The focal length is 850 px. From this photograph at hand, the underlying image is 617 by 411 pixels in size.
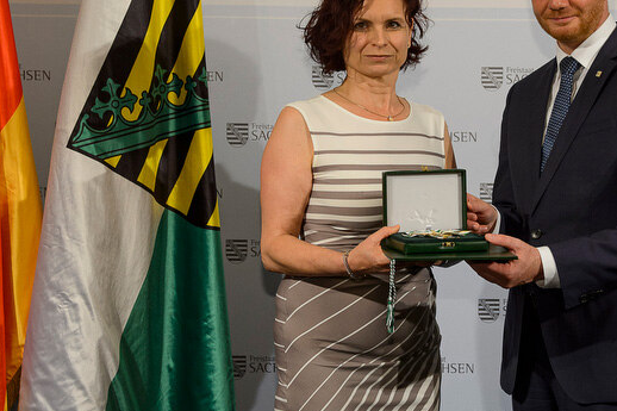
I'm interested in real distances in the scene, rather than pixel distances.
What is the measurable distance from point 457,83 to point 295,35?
0.59 metres

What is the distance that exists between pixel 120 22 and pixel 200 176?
1.47ft

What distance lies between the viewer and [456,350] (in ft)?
9.76

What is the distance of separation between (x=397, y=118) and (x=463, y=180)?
30 centimetres

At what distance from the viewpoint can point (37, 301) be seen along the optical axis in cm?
207

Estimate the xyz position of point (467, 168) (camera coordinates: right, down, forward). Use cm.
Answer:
(54, -13, 297)

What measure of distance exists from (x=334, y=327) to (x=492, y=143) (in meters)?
1.22

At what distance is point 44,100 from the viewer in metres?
2.78

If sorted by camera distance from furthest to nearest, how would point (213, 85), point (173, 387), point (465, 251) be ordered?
point (213, 85) → point (173, 387) → point (465, 251)

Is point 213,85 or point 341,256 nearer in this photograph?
point 341,256

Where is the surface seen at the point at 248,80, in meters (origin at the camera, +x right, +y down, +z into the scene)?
(-0.21, -0.43, 2.88)

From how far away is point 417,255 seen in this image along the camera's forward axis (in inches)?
69.7

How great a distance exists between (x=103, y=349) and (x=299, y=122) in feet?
2.46

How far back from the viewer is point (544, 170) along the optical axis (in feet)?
6.57

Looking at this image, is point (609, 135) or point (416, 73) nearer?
point (609, 135)

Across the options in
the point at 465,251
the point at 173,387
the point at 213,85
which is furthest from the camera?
the point at 213,85

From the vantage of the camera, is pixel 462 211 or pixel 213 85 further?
pixel 213 85

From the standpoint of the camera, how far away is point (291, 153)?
2068 mm

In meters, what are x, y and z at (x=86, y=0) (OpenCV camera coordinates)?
(-0.58, -0.53, 2.16)

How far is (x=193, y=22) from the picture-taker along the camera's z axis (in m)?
2.23

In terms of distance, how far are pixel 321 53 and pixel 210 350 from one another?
2.73 ft

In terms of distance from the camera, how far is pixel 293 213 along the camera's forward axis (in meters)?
2.07

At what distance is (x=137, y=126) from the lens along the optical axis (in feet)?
7.02
